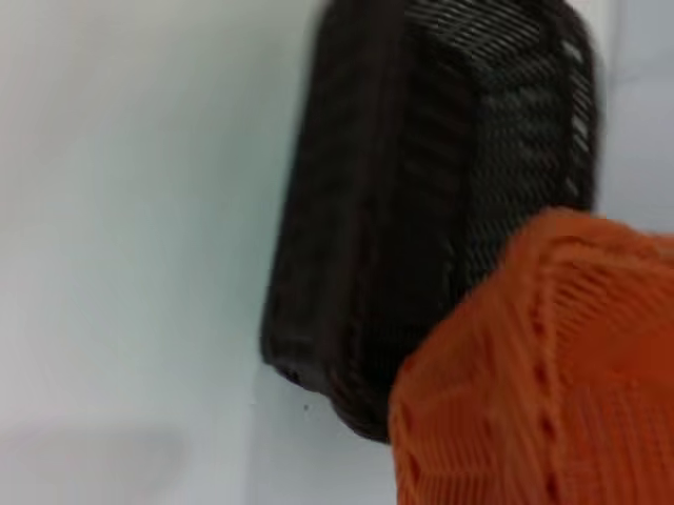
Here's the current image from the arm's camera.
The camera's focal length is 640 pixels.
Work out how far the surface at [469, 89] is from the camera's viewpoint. approximately 19.0 inches
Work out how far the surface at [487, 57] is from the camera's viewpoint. approximately 18.1 inches
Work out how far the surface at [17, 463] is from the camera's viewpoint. approximately 11.3 inches
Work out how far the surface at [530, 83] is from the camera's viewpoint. approximately 17.6 inches
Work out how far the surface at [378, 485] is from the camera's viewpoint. approximately 16.2 inches
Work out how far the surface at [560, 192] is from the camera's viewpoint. approximately 16.3 inches
